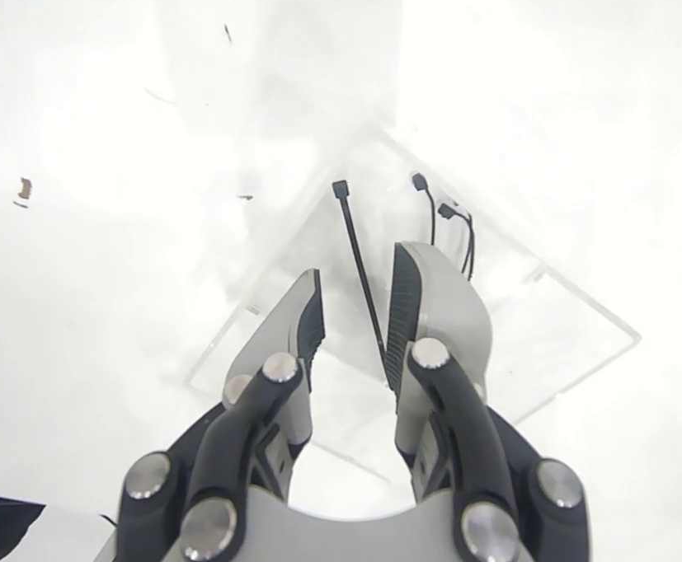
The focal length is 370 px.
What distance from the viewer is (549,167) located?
117mm

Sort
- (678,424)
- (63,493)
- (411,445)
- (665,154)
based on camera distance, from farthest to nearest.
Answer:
(63,493)
(678,424)
(665,154)
(411,445)

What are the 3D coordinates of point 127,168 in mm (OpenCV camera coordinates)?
(-72, -38, 125)

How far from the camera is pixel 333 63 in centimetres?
10.5

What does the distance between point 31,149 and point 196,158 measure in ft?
0.177

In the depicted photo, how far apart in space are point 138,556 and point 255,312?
96 mm

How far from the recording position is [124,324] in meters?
0.160

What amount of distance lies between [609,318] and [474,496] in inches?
4.81

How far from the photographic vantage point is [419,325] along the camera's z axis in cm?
9.1

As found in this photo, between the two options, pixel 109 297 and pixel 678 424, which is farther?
pixel 678 424

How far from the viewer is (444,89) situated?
0.351 ft

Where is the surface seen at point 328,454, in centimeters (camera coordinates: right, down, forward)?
(-0.6, 9.3, 20.0)

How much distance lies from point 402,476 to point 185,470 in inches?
6.45

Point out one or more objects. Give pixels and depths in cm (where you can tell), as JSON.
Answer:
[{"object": "small brown scrap", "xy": [23, 193], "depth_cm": 13.1}, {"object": "black zip tie", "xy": [359, 258]}, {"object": "clear flat tray", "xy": [569, 349]}]

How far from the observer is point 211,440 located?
0.074 metres

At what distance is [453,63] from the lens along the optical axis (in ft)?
0.339

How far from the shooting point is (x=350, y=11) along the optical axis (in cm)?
9.8

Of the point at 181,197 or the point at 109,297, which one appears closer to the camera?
the point at 181,197
